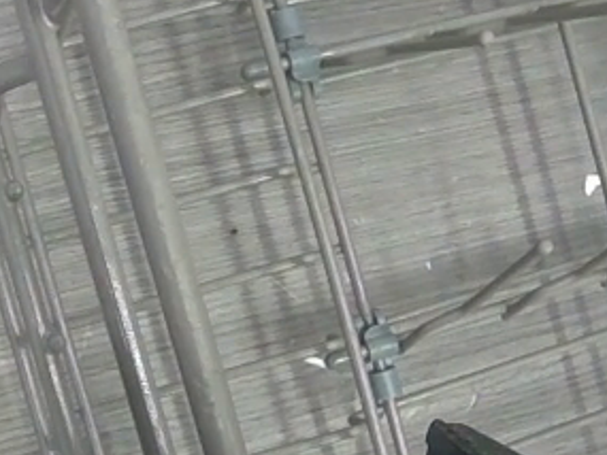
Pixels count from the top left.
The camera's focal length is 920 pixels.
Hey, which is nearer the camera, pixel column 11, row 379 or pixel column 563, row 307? Closer: pixel column 11, row 379
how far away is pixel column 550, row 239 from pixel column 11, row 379 I'd say 223 mm.
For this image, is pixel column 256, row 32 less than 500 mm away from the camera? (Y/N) Y.
